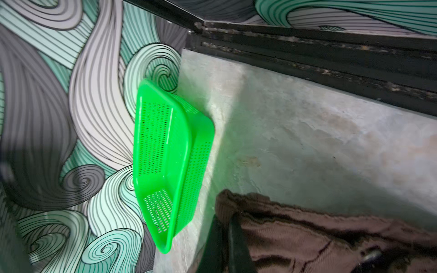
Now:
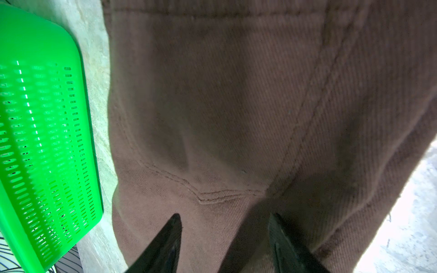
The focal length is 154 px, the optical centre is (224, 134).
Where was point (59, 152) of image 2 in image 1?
[193, 182]
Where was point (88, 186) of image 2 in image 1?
[194, 200]
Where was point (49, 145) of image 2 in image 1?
[192, 179]
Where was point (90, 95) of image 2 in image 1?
[211, 152]
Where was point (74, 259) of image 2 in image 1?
hidden
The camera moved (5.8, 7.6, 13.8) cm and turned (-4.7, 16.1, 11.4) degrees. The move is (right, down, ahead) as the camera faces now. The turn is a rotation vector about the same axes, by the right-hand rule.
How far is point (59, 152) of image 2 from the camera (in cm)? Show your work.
Same point in image 1: (193, 182)
Lens distortion: small
Corrected for the turn = (193, 182) rotated by (4.7, -16.1, -11.4) degrees = (156, 182)
Parallax in x = 156 - 59 = 97 px
Pixels from centre = 156 - 224 = -68 px
Depth = (focal length * move right - pixels from centre * move ahead) / parallax = (154 * 5.8 - (-68) * 13.8) / 97 = (893.2 - (-938.4)) / 97 = 1831.6 / 97 = 18.9 cm
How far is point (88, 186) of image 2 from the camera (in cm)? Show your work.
Same point in image 1: (194, 200)
Lens distortion: small
Corrected for the turn = (194, 200) rotated by (4.7, -16.1, -11.4) degrees = (161, 200)
Parallax in x = 161 - 88 = 73 px
Pixels from centre = 161 - 224 = -63 px
Depth = (focal length * move right - pixels from centre * move ahead) / parallax = (154 * 5.8 - (-63) * 13.8) / 73 = (893.2 - (-869.4)) / 73 = 1762.6 / 73 = 24.1 cm
